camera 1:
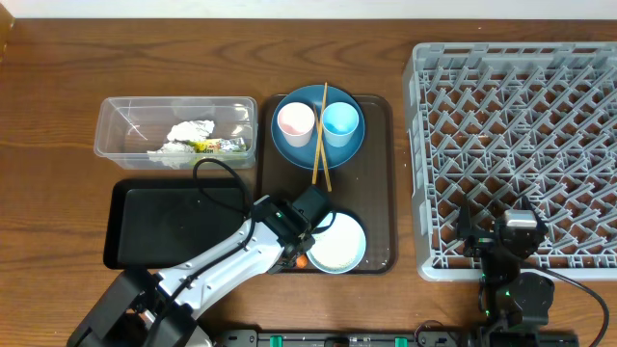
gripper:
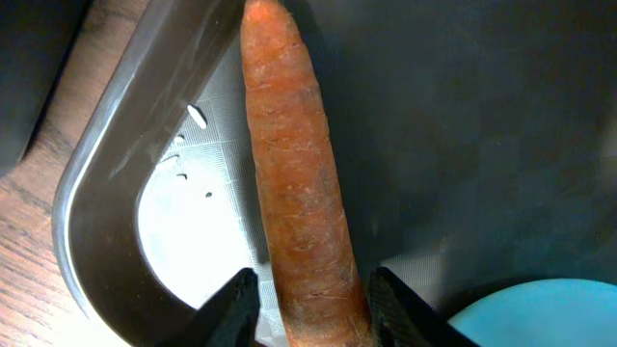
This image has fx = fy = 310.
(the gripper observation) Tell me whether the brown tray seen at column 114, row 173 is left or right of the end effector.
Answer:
Left.
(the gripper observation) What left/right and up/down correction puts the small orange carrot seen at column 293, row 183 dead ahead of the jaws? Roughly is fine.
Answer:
Left by 0.00 metres, up by 0.04 metres.
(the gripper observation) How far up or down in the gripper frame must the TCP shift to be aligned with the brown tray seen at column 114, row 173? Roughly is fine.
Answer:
Up by 0.03 metres.
